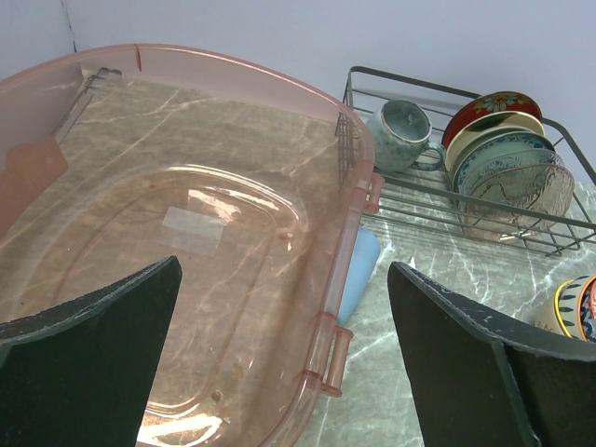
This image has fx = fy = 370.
Input: Is the plastic bin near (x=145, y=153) to the gripper's left or to its right?
Output: left
Input: tcp to the plastic bin along the approach axis, how far
[m] Leave out the unit.
Output: 0.32
